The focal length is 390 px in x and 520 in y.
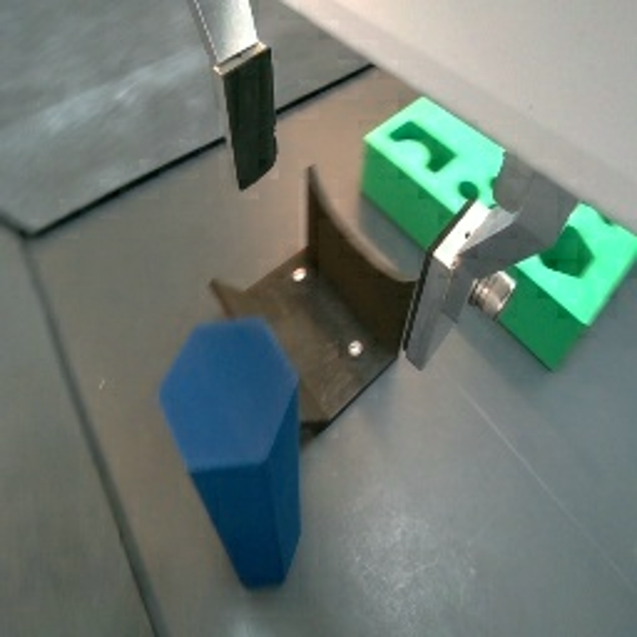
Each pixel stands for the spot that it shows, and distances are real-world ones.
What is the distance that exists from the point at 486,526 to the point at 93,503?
0.857 ft

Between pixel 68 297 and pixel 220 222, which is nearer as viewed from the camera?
pixel 68 297

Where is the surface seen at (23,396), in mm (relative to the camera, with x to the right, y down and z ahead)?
(-200, 41, 267)

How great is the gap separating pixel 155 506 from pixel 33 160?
11.50 inches

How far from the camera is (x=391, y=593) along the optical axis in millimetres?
244

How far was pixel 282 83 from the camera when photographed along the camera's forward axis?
48.8 centimetres

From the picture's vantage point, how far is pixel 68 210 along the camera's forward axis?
1.278ft

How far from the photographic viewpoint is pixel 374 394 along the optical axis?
0.309 meters

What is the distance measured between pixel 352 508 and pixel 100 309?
0.251 meters

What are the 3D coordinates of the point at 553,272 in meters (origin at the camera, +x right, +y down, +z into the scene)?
(0.191, -0.027, 0.304)

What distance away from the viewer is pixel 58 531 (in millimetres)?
225

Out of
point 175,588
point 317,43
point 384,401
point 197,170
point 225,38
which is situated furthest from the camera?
point 317,43

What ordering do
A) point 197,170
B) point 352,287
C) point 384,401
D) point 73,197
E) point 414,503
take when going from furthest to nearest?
point 197,170
point 73,197
point 352,287
point 384,401
point 414,503

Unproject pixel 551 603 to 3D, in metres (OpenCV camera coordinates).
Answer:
(0.151, 0.135, 0.242)

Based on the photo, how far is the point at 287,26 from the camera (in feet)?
1.609

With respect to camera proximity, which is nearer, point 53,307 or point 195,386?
point 195,386

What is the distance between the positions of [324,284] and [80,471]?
21.6 cm

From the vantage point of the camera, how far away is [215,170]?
436 mm

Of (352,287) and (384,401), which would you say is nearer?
(384,401)

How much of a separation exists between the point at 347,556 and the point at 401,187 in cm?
25.1

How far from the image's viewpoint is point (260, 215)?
1.321ft

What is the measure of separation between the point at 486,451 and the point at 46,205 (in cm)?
43.4

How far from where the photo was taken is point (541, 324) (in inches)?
12.26
